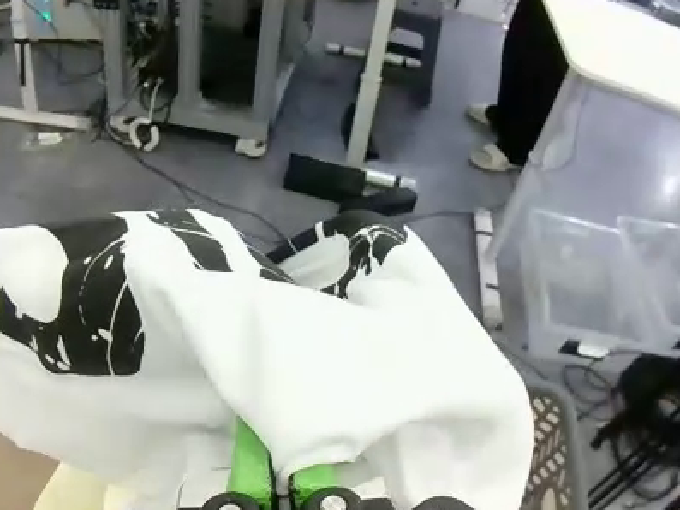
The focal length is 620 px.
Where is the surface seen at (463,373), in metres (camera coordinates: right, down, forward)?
(0.029, 0.028, 0.143)

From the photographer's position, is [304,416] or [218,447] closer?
[304,416]

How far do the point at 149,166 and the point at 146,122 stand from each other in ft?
0.533

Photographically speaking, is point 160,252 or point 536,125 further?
point 536,125

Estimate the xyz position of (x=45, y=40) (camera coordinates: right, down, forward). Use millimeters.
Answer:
(-1390, -1037, 2623)

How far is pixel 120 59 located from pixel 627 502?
6.876 feet

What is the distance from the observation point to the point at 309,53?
9.415 feet

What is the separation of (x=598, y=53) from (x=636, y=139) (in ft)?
2.224

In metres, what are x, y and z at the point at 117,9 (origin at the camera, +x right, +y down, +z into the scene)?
(-0.713, -0.803, 1.828)

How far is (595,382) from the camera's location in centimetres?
174.0

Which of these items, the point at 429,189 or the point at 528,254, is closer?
the point at 528,254

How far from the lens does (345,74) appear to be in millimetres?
2773

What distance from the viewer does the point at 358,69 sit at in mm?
2827

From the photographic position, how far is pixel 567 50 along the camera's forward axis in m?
1.263

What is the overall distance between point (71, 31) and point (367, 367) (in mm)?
2899

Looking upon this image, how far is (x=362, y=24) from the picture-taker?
3195 mm

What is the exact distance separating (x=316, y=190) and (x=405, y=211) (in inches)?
12.23

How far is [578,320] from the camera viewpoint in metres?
1.880

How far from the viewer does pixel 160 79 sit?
212.3 cm

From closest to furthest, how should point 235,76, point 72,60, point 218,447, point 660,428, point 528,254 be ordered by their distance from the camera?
point 218,447
point 660,428
point 528,254
point 235,76
point 72,60

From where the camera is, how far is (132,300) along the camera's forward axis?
0.141 metres

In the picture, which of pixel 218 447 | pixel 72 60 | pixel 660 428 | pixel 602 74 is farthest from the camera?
pixel 72 60

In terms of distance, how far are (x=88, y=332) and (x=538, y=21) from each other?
2.210m
